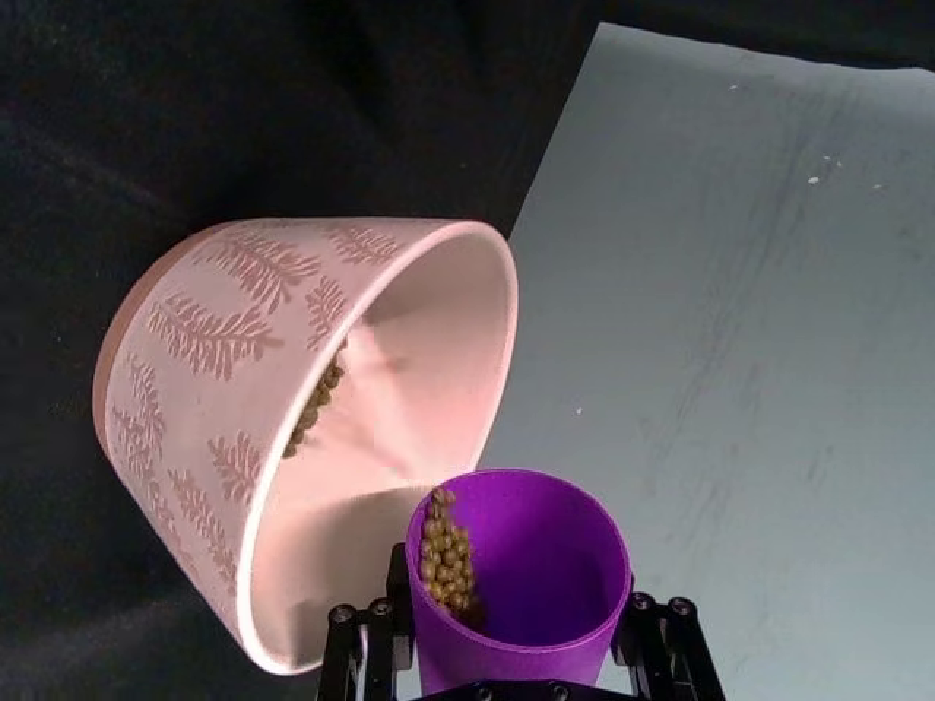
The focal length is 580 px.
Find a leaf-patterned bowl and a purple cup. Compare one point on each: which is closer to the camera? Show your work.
Leaf-patterned bowl: at (222, 342), depth ≈ 12.3 cm
Purple cup: at (550, 558), depth ≈ 15.9 cm
Comparison: 12.3 < 15.9
Answer: leaf-patterned bowl
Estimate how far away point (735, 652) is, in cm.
55.8
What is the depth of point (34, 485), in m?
0.148
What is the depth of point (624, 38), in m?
0.705
